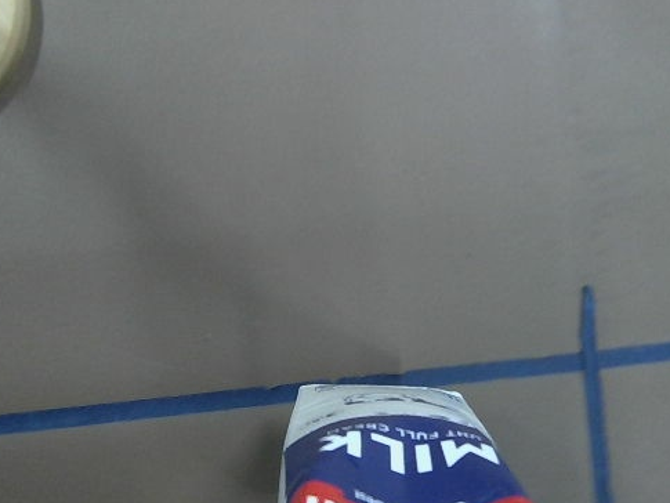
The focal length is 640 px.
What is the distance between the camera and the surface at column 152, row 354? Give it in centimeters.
32.3 cm.
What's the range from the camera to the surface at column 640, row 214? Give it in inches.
13.2 in.
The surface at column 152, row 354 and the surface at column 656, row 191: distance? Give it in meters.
0.275 m.
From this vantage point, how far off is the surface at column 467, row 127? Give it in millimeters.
336 mm.
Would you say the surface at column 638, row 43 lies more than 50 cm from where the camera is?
No.
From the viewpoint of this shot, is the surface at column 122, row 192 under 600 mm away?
Yes.
